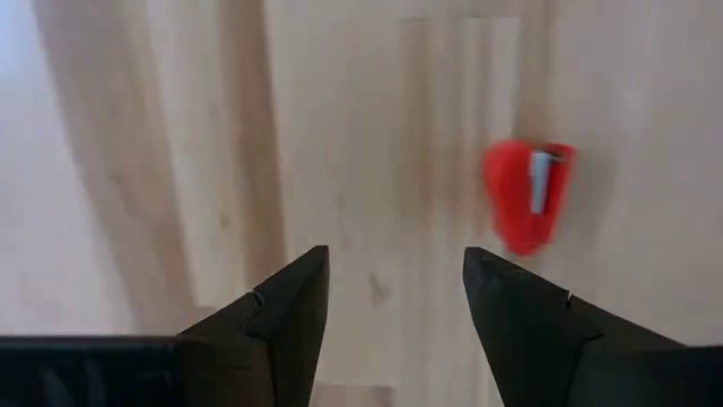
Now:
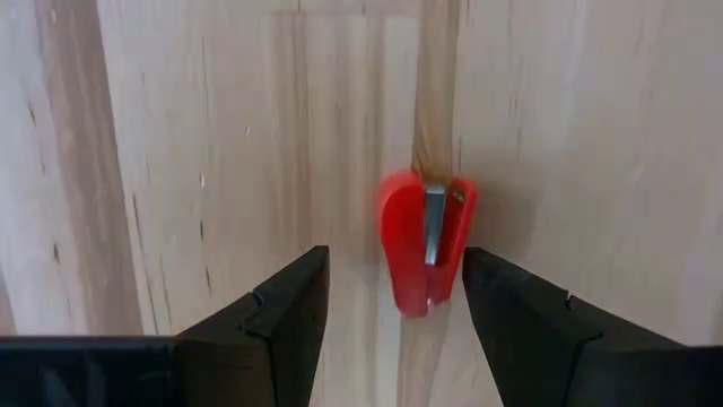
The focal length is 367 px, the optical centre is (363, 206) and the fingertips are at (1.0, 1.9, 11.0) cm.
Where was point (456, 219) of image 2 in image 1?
[556, 174]
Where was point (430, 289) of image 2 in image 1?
[537, 233]
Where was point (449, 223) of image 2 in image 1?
[549, 177]
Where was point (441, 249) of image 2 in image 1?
[545, 201]
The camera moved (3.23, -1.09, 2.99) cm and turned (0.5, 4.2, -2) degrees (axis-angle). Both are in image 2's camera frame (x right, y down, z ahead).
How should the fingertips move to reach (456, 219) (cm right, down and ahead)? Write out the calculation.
Same point in image 1: (556, 174)
Lens distortion: small
With the camera's turn undone = (556, 174) rotated by (-0.5, -4.2, 2) degrees = (524, 184)
Shift in x = 524 - 456 = 68 px
Pixels from centre = 524 - 363 = 161 px
Depth = (focal length * move right - pixels from centre * move ahead) / shift = (367 * 3.23 - 161 * 2.99) / 68 = (1185.41 - 481.39) / 68 = 704.02 / 68 = 10.4 cm
Right of the camera = (x - centre x) * depth / focal length = (456 - 363) * 10.4 / 367 = 2.6 cm
Down from the camera = (y - centre y) * depth / focal length = (219 - 206) * 10.4 / 367 = 0.4 cm
Offset = (right, down, depth) - fingertips = (2.6, 0.4, 10.4) - (1.0, 1.9, 11.0) = (1.6, -1.5, -0.6) cm
Would closing now pinch that exact spot? maybe
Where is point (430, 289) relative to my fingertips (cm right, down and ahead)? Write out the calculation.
Same point in image 1: (537, 233)
Lens distortion: small
With the camera's turn undone = (537, 233) rotated by (-0.5, -4.2, 2) degrees = (504, 241)
Shift in x = 504 - 430 = 74 px
Pixels from centre = 504 - 363 = 141 px
Depth = (focal length * move right - pixels from centre * move ahead) / shift = (367 * 3.23 - 141 * 2.99) / 74 = (1185.41 - 421.59) / 74 = 763.82 / 74 = 10.3 cm
Right of the camera = (x - centre x) * depth / focal length = (430 - 363) * 10.3 / 367 = 1.9 cm
Down from the camera = (y - centre y) * depth / focal length = (289 - 206) * 10.3 / 367 = 2.3 cm
Offset = (right, down, depth) - fingertips = (1.9, 2.3, 10.3) - (1.0, 1.9, 11.0) = (0.9, 0.4, -0.7) cm
Would closing now pinch that exact spot? yes
